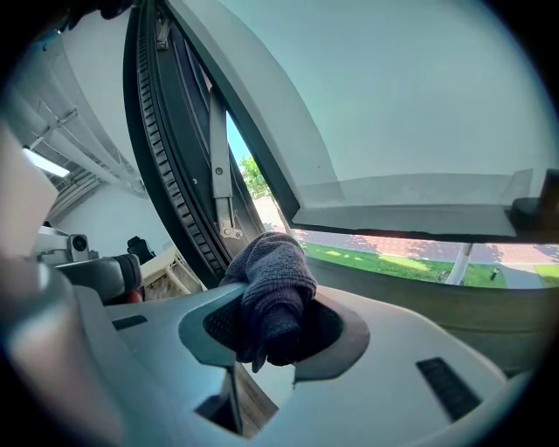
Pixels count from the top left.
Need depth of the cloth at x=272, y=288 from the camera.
7.6 cm.
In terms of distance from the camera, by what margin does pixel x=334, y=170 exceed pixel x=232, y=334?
11.6 cm.
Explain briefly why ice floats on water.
Ice is less dense than liquid water because water expands as it freezes.
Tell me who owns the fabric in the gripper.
The photo can't tell me that.
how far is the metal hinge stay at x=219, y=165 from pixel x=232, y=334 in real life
20.7 cm.
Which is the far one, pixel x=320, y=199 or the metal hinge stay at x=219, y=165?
Pixel x=320, y=199.
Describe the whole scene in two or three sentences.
A light-coloured gripper in the foreground holds a crumpled dark blue-grey cloth beside a dark-framed window that is tilted open. Sunlit grass, paving and some greenery can be seen outside. On the left is a white indoor space with a ceiling light and some equipment.
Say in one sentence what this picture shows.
A pale gripper holds a bundled dark cloth next to an open window, with grass and paving visible outside.
